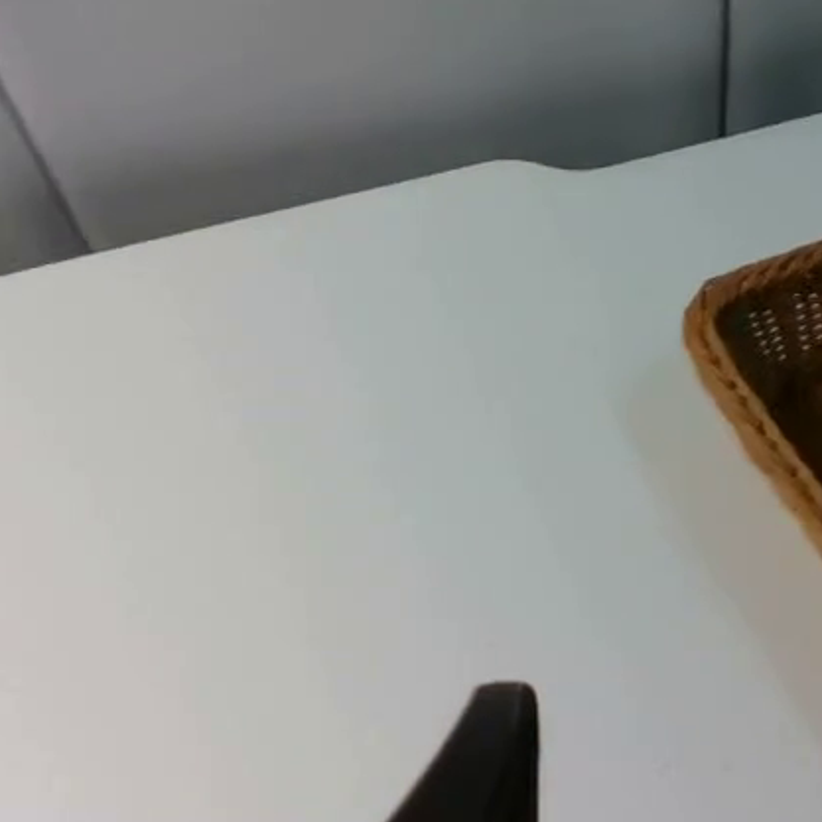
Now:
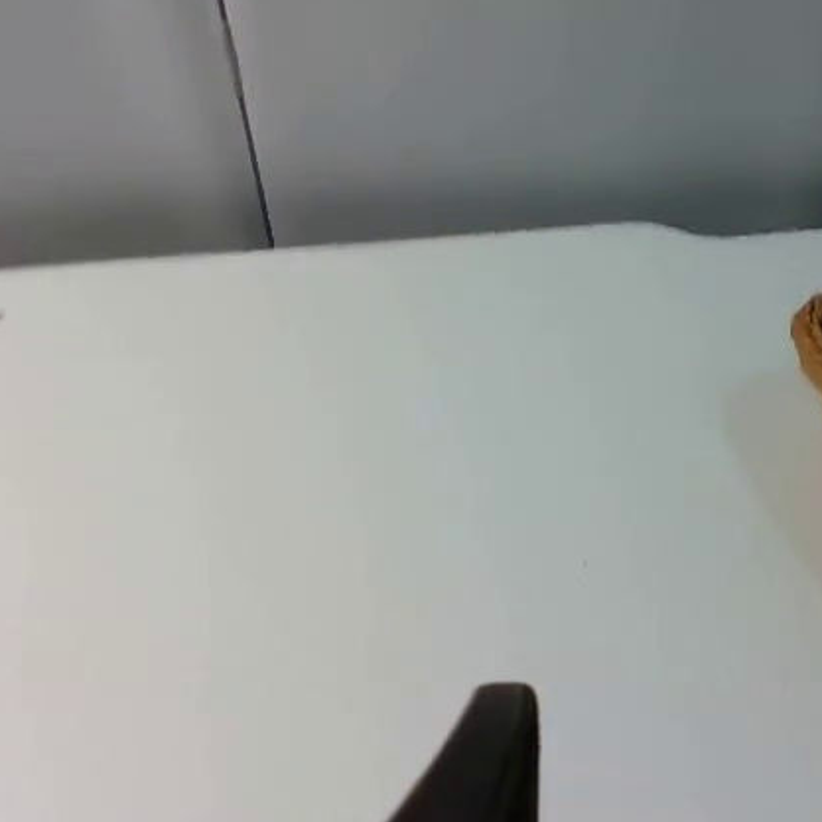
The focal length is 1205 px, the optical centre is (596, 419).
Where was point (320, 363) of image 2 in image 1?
[144, 417]
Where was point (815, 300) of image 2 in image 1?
[706, 290]
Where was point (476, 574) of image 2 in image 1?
[358, 690]
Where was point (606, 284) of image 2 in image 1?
[466, 256]
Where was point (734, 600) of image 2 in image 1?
[653, 679]
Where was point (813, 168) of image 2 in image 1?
[686, 64]
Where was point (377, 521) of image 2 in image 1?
[236, 633]
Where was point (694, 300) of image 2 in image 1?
[570, 265]
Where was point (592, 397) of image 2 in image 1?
[466, 419]
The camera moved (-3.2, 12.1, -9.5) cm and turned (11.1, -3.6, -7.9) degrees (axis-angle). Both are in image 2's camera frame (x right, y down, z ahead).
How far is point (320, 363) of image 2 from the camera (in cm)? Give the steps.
Same point in image 1: (144, 417)
Lens distortion: small
With the camera's turn undone = (144, 417) rotated by (-11.1, 3.6, 7.9) degrees = (211, 593)
Parallax in y = 593 - 363 = 230 px
Pixels from centre = 593 - 419 = 174 px
Depth = (focal length × move down - pixels from centre × move ahead) / parallax = (1205 × 12.1 - 174 × (-9.5)) / 230 = (14580.5 - (-1653)) / 230 = 16233.5 / 230 = 70.6 cm
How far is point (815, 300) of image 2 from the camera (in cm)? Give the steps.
Same point in image 1: (706, 290)
Lens distortion: small
With the camera's turn undone = (706, 290) rotated by (-11.1, 3.6, 7.9) degrees = (783, 545)
Parallax in y = 545 - 300 = 245 px
Pixels from centre = 545 - 419 = 126 px
Depth = (focal length × move down - pixels from centre × move ahead) / parallax = (1205 × 12.1 - 126 × (-9.5)) / 245 = (14580.5 - (-1197)) / 245 = 15777.5 / 245 = 64.4 cm
